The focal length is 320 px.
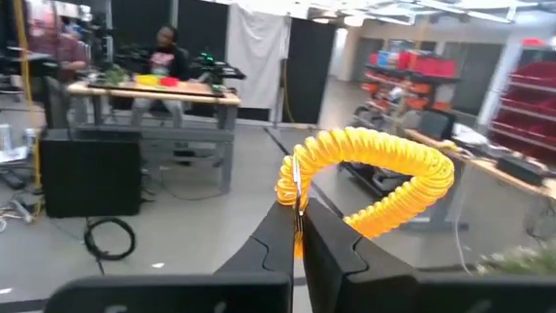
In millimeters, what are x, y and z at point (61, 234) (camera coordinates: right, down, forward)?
(-1375, 496, 1932)

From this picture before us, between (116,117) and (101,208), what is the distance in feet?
2.43

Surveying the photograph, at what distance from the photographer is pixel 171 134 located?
2524 mm

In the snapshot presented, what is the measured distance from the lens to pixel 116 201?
218.6 cm

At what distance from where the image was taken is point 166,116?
266.1 centimetres

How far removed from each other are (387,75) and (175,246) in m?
2.34

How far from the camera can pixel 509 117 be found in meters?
4.17

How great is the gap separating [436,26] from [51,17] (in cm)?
433.2

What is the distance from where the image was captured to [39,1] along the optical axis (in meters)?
2.55

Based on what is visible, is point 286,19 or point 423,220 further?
point 286,19

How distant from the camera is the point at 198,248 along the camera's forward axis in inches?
79.65

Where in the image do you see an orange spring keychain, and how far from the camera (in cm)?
(368, 148), 9.9 cm

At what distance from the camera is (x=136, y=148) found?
2.12m

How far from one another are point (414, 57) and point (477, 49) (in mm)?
2250

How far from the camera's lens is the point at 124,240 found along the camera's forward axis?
1.96 meters

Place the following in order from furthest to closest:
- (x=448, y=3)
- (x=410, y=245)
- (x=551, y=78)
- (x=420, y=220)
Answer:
1. (x=448, y=3)
2. (x=551, y=78)
3. (x=420, y=220)
4. (x=410, y=245)

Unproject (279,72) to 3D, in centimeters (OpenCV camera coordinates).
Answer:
(1.9, -107.9, 406.5)

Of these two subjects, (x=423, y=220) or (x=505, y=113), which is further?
(x=505, y=113)

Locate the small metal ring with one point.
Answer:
(296,181)
